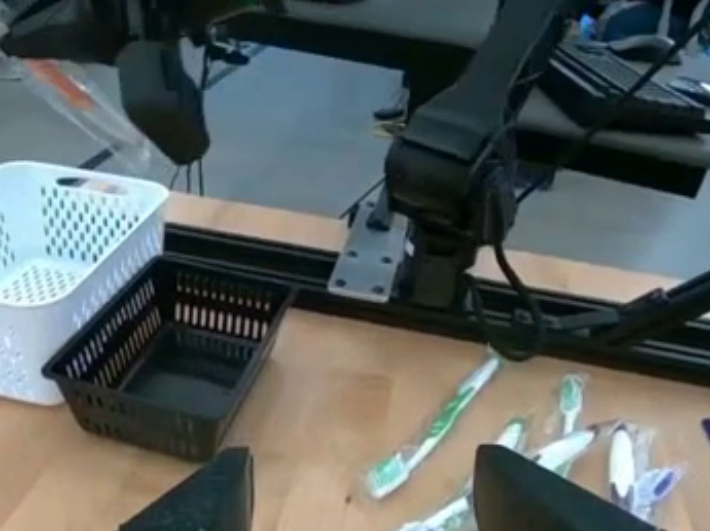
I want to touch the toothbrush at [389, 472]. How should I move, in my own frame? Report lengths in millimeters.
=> right: 44, down: 147 and forward: 253
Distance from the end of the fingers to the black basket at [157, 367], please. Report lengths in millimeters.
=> 378
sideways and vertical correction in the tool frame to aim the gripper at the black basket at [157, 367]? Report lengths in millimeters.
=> left: 110 and down: 115
